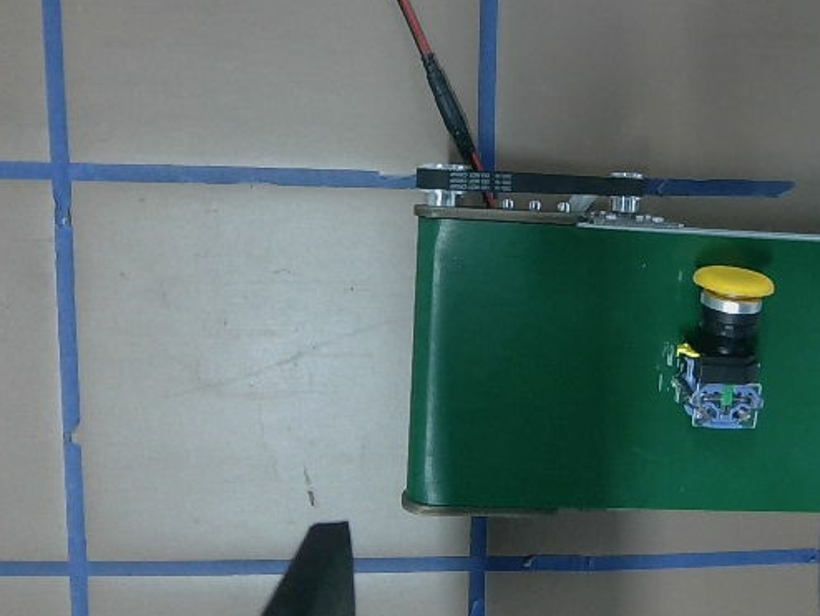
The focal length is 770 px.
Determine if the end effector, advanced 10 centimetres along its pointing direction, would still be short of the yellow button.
Yes

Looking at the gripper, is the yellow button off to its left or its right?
Right

